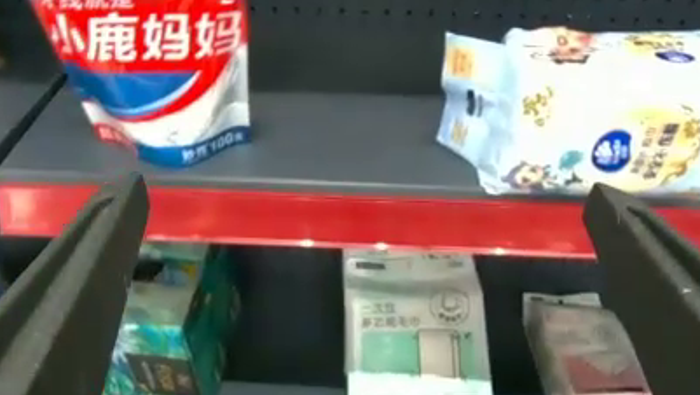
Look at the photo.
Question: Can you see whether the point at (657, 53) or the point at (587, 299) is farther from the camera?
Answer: point at (587, 299)

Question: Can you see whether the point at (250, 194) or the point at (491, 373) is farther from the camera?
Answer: point at (491, 373)

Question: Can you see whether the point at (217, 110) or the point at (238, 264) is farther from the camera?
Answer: point at (238, 264)

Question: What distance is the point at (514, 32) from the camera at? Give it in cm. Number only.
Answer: 39.5

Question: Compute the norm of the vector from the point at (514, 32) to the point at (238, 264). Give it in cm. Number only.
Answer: 59.5

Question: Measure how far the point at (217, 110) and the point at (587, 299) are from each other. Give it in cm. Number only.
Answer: 63.2

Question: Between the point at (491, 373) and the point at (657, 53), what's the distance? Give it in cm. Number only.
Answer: 52.3

